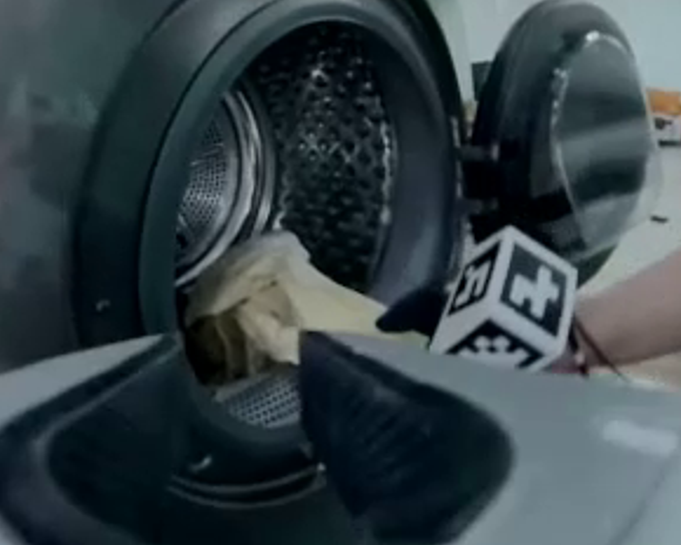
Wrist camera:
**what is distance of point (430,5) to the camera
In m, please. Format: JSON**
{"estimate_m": 0.302}

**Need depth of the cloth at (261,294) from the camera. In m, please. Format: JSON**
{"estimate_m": 0.355}

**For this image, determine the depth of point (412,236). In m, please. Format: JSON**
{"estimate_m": 0.494}

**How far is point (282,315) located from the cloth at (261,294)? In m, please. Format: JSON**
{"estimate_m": 0.030}

